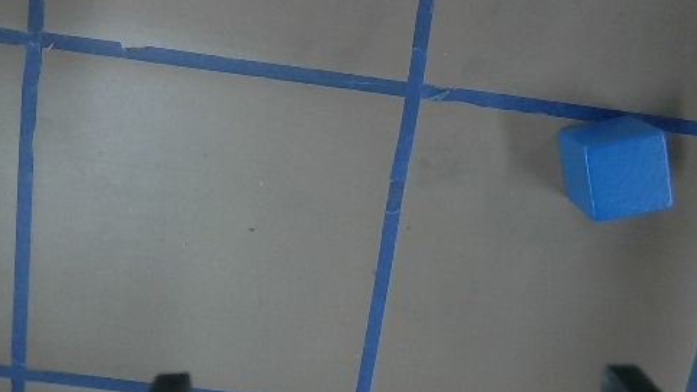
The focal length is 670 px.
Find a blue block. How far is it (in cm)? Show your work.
Position in the image: (615, 159)
Edges: (563, 177), (667, 159)
Apparent size = √((667 − 563)² + (177 − 159)²) = 106 px
Actual size ≈ 6.5 cm
Depth = focal length × actual size / apparent size = 670 × 6.5 / 106 = 41.1 cm
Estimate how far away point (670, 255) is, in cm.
46.6
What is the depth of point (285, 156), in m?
0.45
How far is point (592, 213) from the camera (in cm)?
40.8
